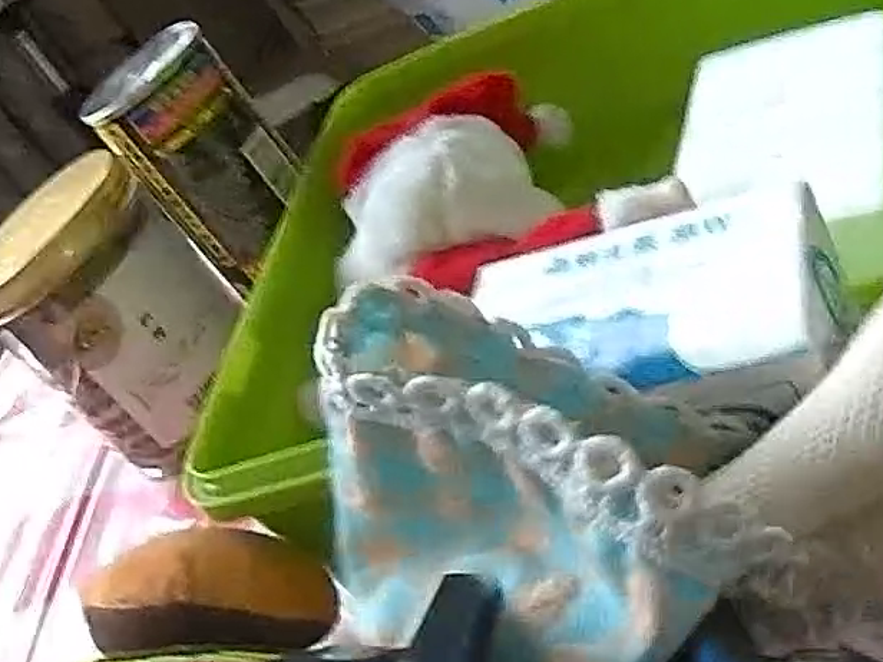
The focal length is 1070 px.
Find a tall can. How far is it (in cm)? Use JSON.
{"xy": [177, 115], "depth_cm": 34.8}
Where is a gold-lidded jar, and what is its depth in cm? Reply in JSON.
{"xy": [98, 290], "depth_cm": 36.2}
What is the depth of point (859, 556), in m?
0.142
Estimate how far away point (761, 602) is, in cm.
12.1
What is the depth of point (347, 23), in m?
1.385
